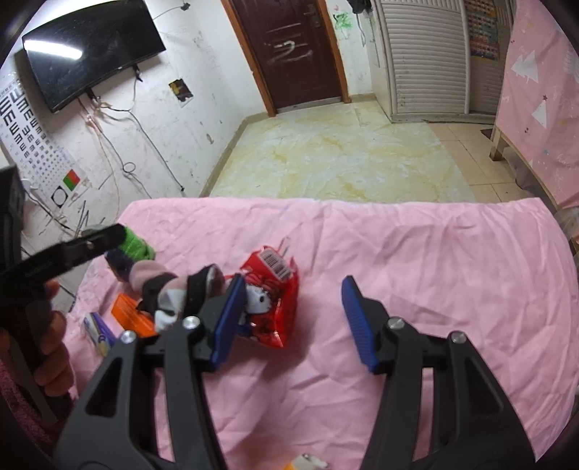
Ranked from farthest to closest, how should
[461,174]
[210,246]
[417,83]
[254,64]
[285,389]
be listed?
[254,64]
[417,83]
[461,174]
[210,246]
[285,389]

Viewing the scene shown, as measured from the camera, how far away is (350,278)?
112 mm

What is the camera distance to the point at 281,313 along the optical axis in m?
0.113

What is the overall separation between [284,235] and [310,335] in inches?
3.11

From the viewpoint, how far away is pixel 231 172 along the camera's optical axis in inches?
68.44

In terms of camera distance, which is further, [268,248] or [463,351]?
[268,248]

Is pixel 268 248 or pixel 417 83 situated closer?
pixel 268 248

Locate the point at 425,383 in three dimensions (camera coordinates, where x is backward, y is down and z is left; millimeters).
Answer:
(-81, 83, -70)

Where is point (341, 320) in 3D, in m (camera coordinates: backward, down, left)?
(-0.120, 0.054, -0.028)

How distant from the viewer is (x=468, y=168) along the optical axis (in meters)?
1.076

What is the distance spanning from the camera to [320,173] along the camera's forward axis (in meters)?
1.407

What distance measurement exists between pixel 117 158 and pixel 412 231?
1.242m

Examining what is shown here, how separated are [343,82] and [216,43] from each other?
54.02 inches

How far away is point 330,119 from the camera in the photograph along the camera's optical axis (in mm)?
1861

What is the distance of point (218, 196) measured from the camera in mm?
1585

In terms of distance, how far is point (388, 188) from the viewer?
1.170 m

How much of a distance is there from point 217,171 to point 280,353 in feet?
5.991

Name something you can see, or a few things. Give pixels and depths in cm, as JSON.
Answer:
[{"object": "crinkled red snack wrapper", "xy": [275, 289], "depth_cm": 11.9}]
